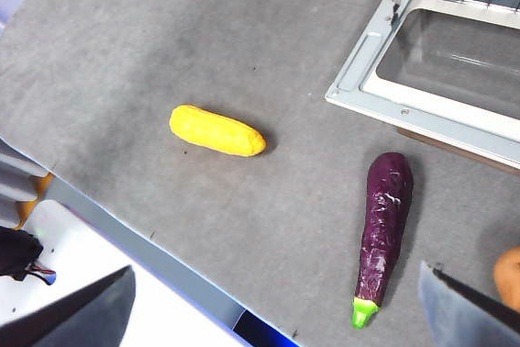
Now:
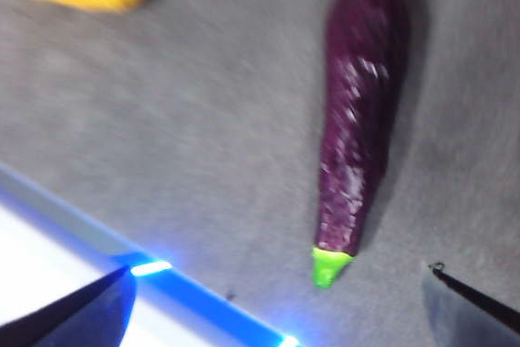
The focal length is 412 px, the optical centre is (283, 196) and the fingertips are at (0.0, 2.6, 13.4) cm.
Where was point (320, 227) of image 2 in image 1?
[359, 285]
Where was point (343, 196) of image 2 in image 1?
[374, 267]
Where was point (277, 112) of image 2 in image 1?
[335, 220]
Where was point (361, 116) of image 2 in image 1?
[386, 222]
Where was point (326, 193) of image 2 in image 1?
[364, 264]
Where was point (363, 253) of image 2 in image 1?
[384, 310]
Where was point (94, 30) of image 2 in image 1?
[230, 166]
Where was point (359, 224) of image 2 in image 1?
[383, 285]
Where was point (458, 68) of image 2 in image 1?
[440, 205]
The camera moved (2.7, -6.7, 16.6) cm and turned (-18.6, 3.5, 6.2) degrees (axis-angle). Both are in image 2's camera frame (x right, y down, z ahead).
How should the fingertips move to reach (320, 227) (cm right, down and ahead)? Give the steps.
Match in image 1: (359, 285)
Lens distortion: small
Without the rotation = (359, 285) rotated by (18.6, -3.5, -6.2) degrees = (334, 143)
Disparity in y = 143 - 227 = -84 px
Pixels from centre = 143 - 196 = -53 px
Depth = (focal length * move down - pixels from centre * move ahead) / disparity = (412 * (-6.7) - (-53) * 16.6) / (-84) = (-2760.4 - (-879.8)) / (-84) = -1880.6 / (-84) = 22.4 cm
Right of the camera = (x - centre x) * depth / focal length = (320 - 283) * 22.4 / 412 = 2.0 cm
Down from the camera = (y - centre y) * depth / focal length = (227 - 196) * 22.4 / 412 = 1.7 cm
From the fingertips = (right, down, depth) - fingertips = (2.0, 1.7, 22.4) - (0.0, 2.6, 13.4) = (2.0, -0.9, 9.0) cm
Would the fingertips close on that exact spot? no
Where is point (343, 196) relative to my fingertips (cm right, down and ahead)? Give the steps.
Match in image 1: (374, 267)
Lens distortion: small
Without the rotation = (374, 267) rotated by (18.6, -3.5, -6.2) degrees = (348, 123)
Disparity in y = 123 - 196 = -73 px
Pixels from centre = 123 - 196 = -73 px
Depth = (focal length * move down - pixels from centre * move ahead) / disparity = (412 * (-6.7) - (-73) * 16.6) / (-73) = (-2760.4 - (-1211.8)) / (-73) = -1548.6 / (-73) = 21.2 cm
Right of the camera = (x - centre x) * depth / focal length = (343 - 283) * 21.2 / 412 = 3.1 cm
Down from the camera = (y - centre y) * depth / focal length = (196 - 196) * 21.2 / 412 = 0.0 cm
From the fingertips = (right, down, depth) - fingertips = (3.1, 0.0, 21.2) - (0.0, 2.6, 13.4) = (3.1, -2.6, 7.8) cm
Would the fingertips close on that exact spot? no
